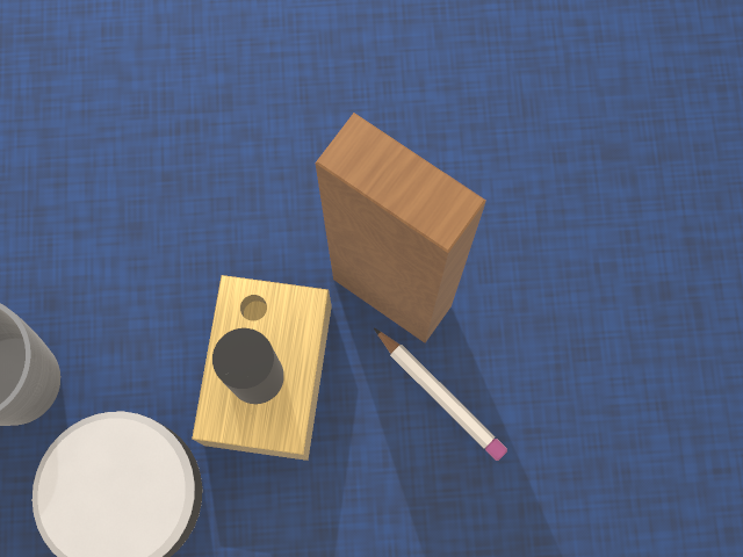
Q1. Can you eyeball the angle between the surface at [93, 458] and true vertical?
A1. about 90°

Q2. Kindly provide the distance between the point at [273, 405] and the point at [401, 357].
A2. about 3.2 in

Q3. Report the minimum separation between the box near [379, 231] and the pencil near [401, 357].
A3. about 0.3 in

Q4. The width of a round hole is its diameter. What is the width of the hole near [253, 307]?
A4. about 0.6 in

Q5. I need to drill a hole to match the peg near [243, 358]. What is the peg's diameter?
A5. about 1.2 in

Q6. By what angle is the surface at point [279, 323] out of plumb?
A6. about 90°

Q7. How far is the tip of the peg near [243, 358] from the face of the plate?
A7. about 2.3 in

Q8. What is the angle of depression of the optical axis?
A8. about 76°

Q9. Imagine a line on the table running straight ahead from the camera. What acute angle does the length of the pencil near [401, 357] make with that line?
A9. about 44°

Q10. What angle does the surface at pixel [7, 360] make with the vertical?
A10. about 90°

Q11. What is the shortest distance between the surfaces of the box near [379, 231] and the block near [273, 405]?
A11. about 0.5 in

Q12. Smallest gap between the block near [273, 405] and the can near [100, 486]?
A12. about 0.3 in

